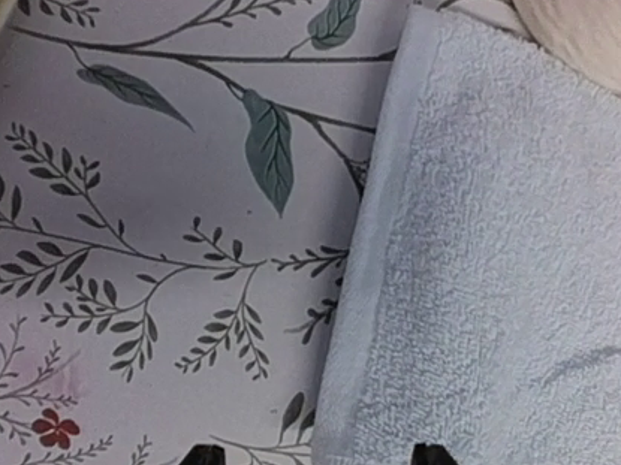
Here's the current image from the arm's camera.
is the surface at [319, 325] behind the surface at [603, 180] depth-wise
no
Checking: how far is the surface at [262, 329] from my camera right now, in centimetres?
Depth: 15.8 cm.
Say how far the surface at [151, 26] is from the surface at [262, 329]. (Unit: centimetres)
approx 10.4 cm
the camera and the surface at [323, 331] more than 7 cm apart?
yes
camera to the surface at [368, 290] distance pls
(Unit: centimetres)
Estimated at 16.1 cm.
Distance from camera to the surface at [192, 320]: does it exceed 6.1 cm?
yes
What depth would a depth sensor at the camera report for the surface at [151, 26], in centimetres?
15.1 cm, roughly.
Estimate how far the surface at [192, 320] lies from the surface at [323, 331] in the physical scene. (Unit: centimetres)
Just about 4.2 cm.
